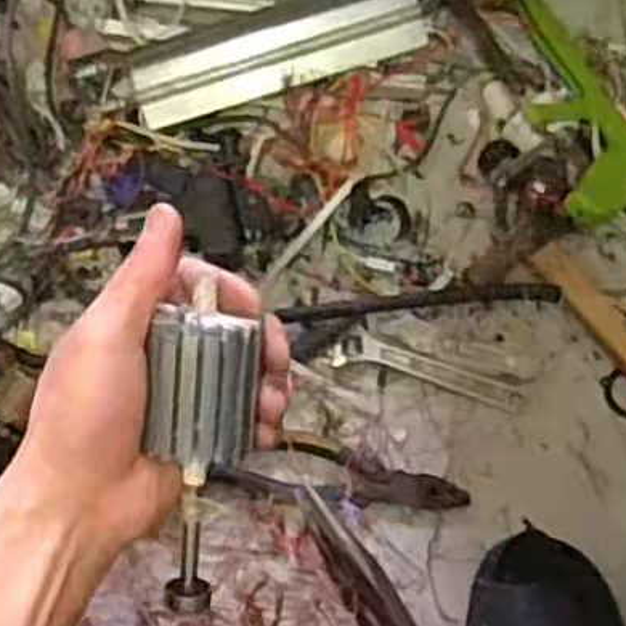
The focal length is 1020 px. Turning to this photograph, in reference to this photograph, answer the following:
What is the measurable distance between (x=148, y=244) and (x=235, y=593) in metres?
0.44

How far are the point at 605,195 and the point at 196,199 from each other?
33.8 cm

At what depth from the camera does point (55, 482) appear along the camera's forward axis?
1.309 ft

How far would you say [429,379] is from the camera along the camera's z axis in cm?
84.3

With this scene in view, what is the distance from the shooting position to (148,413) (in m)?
0.42

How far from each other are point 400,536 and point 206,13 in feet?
1.59

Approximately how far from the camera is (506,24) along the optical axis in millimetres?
918

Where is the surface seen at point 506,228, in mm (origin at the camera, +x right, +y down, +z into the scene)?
(165, -72, 868)

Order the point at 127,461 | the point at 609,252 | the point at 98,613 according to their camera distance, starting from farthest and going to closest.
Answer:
1. the point at 609,252
2. the point at 98,613
3. the point at 127,461

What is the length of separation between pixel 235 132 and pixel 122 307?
51.6 cm

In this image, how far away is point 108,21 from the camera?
0.93 meters

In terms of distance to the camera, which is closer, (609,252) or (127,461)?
(127,461)

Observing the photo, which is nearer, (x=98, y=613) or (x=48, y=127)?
(x=98, y=613)

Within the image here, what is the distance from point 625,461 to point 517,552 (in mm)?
129

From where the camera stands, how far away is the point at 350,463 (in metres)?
0.82

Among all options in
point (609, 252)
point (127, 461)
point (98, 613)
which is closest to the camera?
point (127, 461)

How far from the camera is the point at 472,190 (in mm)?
907

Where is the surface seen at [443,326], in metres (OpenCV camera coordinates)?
(0.109, 0.011, 0.851)

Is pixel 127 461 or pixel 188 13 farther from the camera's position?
pixel 188 13

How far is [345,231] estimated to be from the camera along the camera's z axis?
2.909 ft

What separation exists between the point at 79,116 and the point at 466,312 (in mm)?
387

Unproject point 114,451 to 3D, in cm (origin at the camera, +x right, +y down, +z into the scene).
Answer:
(-7.9, 5.6, 41.1)

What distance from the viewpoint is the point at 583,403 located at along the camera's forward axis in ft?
2.74
